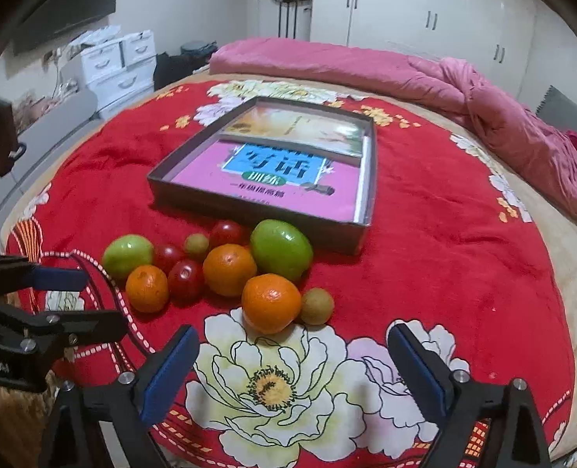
### how much farther is the point at <297, 54> compared to the point at <173, 228>
(in m) Digits only.
0.444

### how much farther is the point at <164, 160> compared to the point at <195, 311>
(in m) Digits only.
0.072

### how much farther is the point at <410, 193> compared to the point at <333, 376>
(in m) Digits only.
0.132

